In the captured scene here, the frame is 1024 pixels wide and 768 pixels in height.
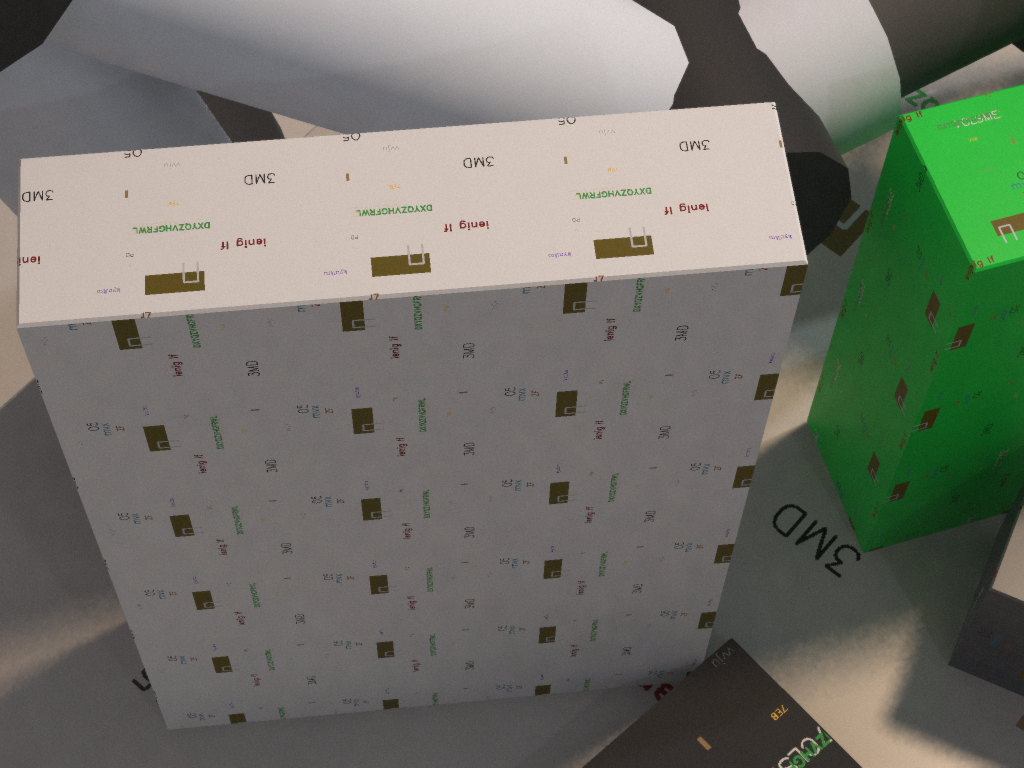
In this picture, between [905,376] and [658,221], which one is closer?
[658,221]

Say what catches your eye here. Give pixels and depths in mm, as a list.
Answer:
- box (415, 399): 560 mm

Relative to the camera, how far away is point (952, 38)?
27.86 inches

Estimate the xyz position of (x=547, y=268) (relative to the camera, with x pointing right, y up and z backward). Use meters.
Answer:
(0.009, 0.029, -0.517)

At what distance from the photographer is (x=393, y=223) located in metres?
0.523

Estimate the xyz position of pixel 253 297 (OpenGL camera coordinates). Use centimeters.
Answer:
(-6.3, 2.1, -51.2)

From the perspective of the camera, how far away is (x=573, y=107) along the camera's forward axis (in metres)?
0.641

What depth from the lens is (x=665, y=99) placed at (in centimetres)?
66.3

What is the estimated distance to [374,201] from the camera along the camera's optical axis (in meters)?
0.526

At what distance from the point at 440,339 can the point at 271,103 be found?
10.8 cm

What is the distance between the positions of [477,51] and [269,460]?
0.136m

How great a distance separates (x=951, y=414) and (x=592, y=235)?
0.231 meters

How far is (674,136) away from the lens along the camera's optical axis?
537 millimetres

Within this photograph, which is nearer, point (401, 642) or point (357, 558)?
point (357, 558)

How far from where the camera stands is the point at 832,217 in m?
0.707

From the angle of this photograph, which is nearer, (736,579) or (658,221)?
(658,221)

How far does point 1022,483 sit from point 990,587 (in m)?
0.082

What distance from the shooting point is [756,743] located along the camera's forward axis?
0.739 meters
